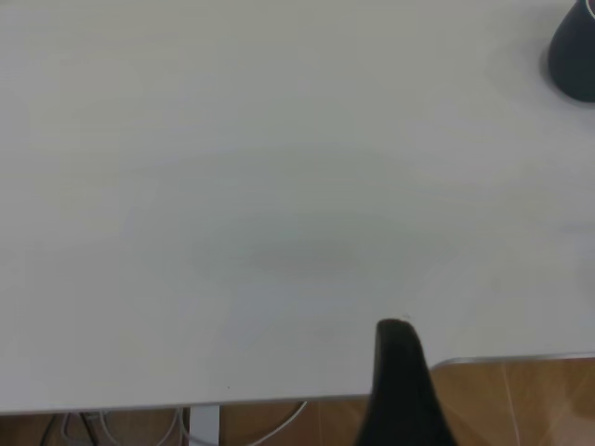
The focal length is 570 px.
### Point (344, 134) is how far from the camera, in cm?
Maybe 54.3 cm.

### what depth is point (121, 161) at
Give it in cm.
Estimated at 53.2 cm.

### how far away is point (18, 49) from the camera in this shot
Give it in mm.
Maybe 586 mm.

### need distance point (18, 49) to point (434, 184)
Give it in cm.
I get 44.0 cm.

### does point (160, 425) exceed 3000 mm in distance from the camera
No

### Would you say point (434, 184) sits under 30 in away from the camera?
Yes

